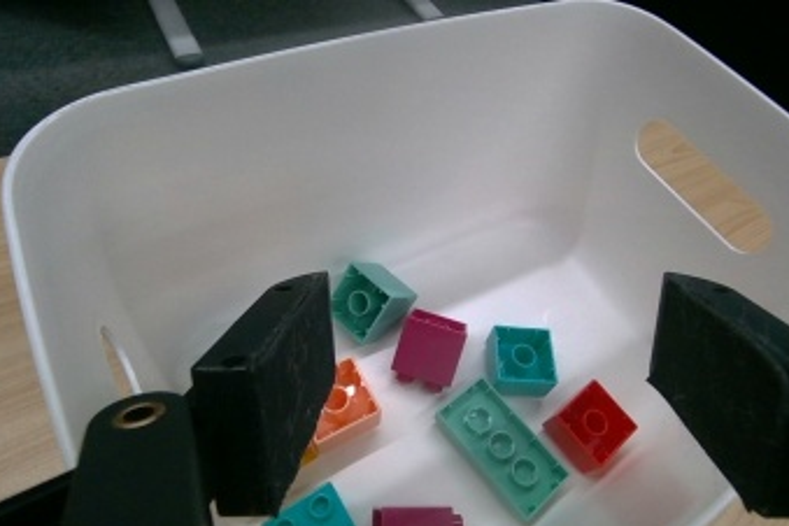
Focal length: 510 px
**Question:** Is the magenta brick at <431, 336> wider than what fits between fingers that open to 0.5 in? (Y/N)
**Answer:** Y

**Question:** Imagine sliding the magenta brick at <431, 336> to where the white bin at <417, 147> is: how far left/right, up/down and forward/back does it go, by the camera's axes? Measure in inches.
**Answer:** left by 0.3 in, up by 3.6 in and back by 0.3 in

